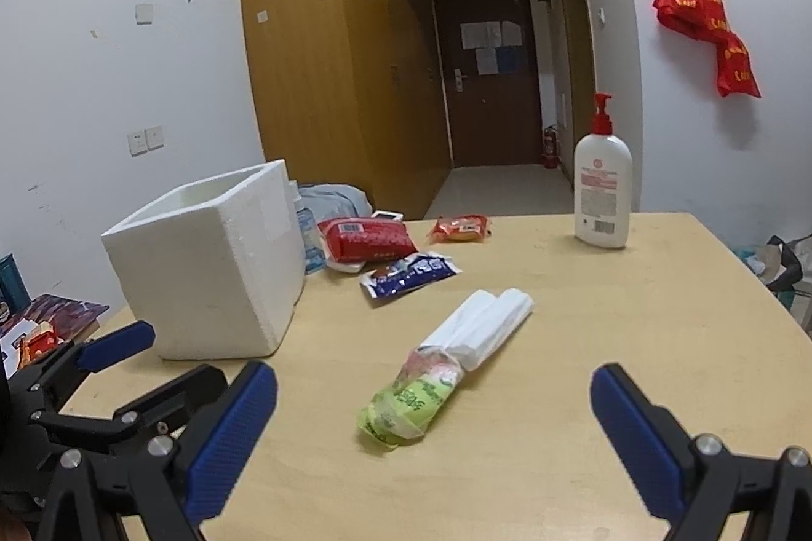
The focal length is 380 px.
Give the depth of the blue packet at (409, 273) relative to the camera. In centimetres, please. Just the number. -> 43.3
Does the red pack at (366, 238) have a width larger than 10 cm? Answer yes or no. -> No.
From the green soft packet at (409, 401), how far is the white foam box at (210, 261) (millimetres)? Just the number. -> 210
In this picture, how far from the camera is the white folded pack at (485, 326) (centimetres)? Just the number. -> 30.0
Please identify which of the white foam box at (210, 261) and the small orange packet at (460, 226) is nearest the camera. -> white foam box
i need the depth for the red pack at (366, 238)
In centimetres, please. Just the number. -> 47.0
